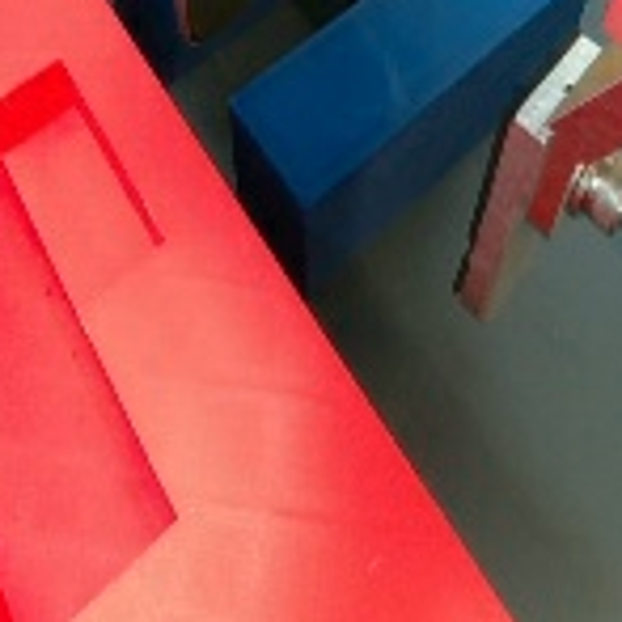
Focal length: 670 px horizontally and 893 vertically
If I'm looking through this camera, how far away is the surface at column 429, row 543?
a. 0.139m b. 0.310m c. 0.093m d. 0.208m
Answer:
c
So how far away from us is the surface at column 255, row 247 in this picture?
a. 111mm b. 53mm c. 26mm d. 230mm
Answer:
a
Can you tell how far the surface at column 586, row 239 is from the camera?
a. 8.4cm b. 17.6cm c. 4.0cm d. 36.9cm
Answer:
b
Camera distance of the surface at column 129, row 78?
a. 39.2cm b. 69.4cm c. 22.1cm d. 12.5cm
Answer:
d
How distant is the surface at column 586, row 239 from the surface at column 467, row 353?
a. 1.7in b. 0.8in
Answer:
a
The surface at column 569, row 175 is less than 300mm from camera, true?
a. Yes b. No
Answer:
a
